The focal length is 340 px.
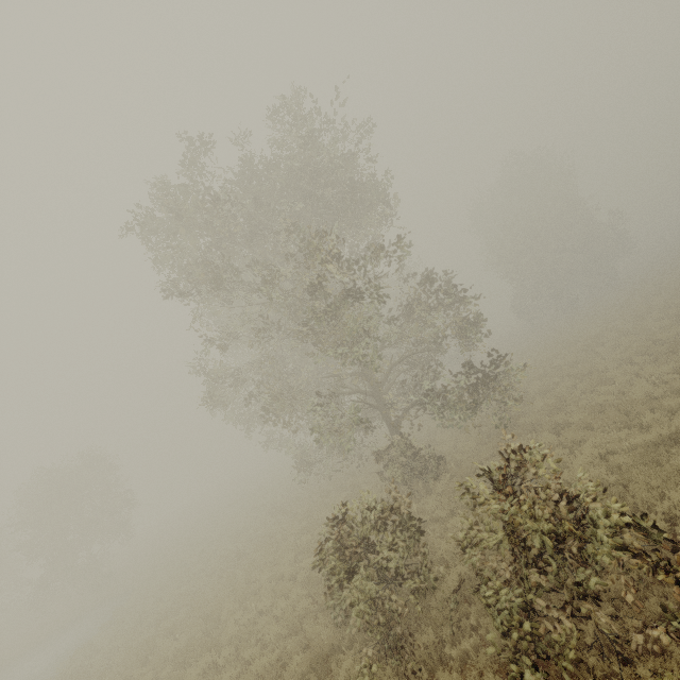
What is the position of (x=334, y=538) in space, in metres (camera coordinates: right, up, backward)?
(-0.13, -4.32, -7.41)

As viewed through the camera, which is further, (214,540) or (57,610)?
(57,610)

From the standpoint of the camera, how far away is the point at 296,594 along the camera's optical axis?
11023 mm

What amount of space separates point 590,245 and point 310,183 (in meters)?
34.3

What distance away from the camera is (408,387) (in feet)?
73.5

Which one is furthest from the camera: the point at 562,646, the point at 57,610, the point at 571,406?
the point at 57,610

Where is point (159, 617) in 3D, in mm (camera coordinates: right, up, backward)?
(-8069, -12449, -15234)

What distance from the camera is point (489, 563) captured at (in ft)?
17.4

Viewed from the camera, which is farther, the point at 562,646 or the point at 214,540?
the point at 214,540

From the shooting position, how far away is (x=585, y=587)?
4.30m

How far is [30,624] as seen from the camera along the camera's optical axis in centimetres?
2902

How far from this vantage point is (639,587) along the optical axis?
5.48 meters

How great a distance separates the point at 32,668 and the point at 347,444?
24.8 meters

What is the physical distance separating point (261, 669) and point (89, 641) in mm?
16209

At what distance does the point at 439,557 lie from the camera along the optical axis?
927cm

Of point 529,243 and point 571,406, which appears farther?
point 529,243

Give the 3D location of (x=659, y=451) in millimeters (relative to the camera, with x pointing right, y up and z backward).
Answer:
(7509, -2611, -7996)

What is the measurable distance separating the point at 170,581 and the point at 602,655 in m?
21.8

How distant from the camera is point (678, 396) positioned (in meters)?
10.2

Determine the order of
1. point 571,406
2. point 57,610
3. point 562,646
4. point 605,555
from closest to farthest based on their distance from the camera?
point 605,555 < point 562,646 < point 571,406 < point 57,610

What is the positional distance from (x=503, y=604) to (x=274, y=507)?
20.6 metres

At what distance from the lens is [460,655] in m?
6.29
